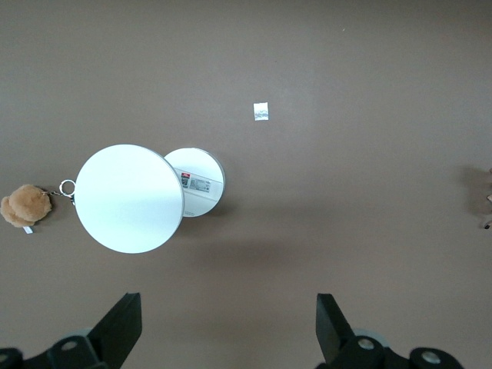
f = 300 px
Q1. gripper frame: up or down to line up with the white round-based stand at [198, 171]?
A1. Up.

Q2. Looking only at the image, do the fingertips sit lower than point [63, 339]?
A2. No.

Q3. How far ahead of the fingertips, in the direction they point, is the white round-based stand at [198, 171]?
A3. 342 mm.

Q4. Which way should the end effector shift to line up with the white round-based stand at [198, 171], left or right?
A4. Left.

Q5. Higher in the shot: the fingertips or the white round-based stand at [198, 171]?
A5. The white round-based stand at [198, 171].

